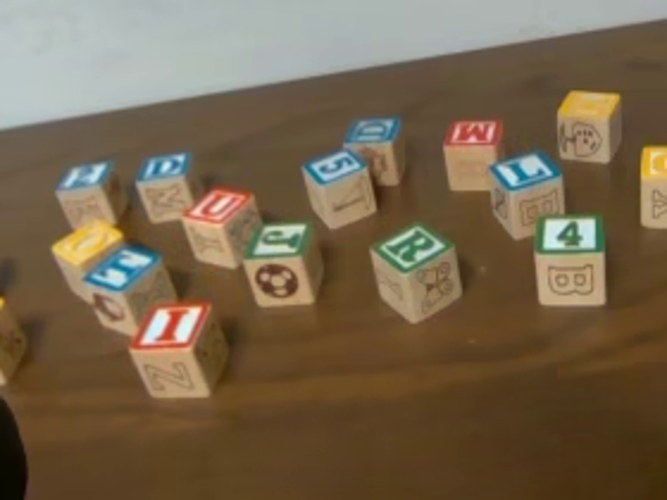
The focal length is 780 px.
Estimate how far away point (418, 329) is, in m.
0.356
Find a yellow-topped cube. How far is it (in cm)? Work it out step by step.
Location: (591, 108)
Endpoints: (589, 94), (589, 160)
Span in the image = 160 - 94 = 66 px
Actual span ≈ 3.9 cm
Distance = focal length · actual span / span in the image = 780 · 3.9 / 66 = 46.1 cm
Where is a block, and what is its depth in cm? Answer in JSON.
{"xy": [418, 277], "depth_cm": 34.8}
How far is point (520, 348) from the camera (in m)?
0.335
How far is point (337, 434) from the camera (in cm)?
31.2
